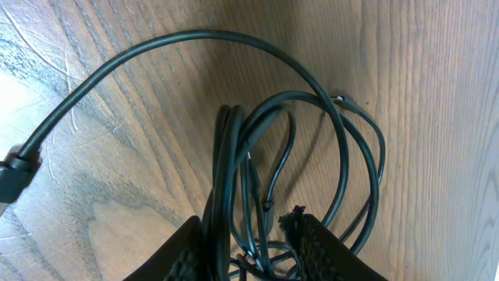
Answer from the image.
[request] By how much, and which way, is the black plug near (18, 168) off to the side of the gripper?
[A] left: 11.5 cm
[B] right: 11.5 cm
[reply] [A]
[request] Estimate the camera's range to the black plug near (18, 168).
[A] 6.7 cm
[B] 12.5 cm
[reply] [B]
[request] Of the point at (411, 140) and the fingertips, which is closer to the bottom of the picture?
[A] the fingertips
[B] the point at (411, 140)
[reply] [A]
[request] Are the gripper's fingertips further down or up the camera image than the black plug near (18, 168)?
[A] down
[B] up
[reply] [A]
